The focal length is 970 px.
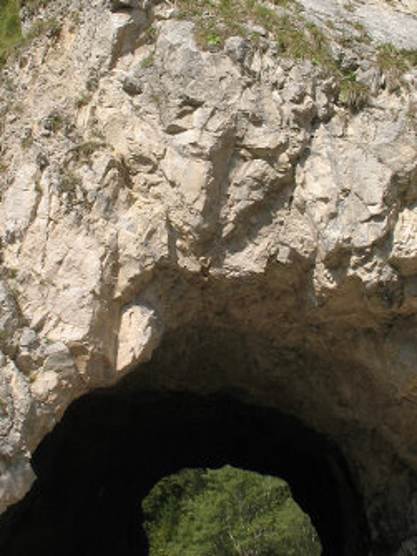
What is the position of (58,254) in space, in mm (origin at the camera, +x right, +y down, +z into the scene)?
(-1886, -298, 12191)

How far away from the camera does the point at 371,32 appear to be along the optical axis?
13410 mm

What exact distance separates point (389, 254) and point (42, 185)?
4.50m

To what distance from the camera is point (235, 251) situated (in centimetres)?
1259

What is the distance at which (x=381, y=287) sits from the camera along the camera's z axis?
40.9ft

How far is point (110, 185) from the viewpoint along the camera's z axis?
40.7 feet

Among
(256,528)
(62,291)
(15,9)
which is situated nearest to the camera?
(62,291)

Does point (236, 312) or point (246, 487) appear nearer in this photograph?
point (236, 312)

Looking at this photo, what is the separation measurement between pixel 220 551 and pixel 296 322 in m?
26.4

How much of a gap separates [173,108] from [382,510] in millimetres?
7715

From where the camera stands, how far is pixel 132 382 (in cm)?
1609

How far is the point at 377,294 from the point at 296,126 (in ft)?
7.77

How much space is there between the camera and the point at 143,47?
42.4 feet

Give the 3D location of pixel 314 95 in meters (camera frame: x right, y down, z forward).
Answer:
(1.38, -2.37, 12.48)

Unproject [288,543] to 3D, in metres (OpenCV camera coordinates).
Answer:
(3.07, 10.30, 39.51)

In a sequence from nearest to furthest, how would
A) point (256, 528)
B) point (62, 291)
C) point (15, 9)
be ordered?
point (62, 291) < point (15, 9) < point (256, 528)

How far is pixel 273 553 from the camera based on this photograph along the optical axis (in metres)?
39.7

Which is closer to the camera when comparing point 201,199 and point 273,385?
point 201,199

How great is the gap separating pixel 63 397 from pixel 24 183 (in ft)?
9.20

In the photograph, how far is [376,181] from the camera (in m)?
12.1

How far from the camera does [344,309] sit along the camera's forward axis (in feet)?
43.0

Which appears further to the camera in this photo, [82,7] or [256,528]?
[256,528]

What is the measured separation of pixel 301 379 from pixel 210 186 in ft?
15.4
